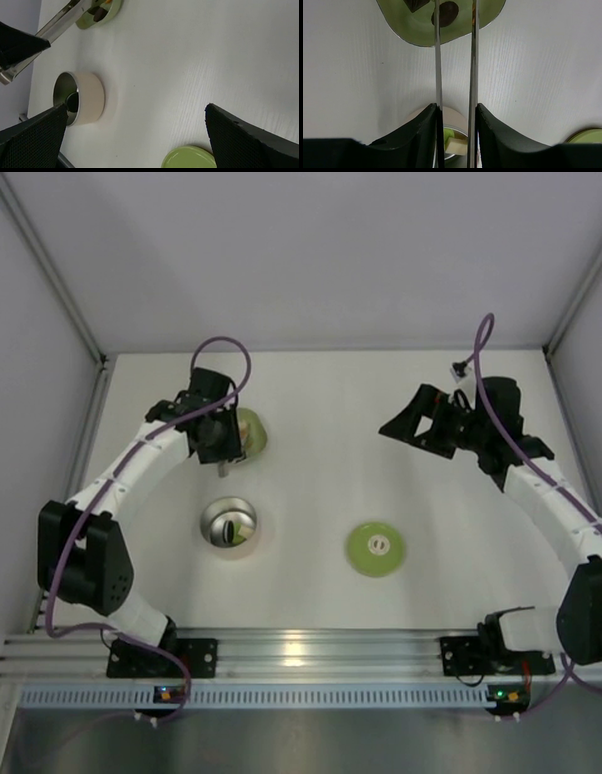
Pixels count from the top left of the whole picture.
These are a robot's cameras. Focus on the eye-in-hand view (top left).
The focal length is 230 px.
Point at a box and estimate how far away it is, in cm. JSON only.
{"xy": [89, 98], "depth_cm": 44.8}
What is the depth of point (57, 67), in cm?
63.0
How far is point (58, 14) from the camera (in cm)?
41.1
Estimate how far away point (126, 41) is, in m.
0.442
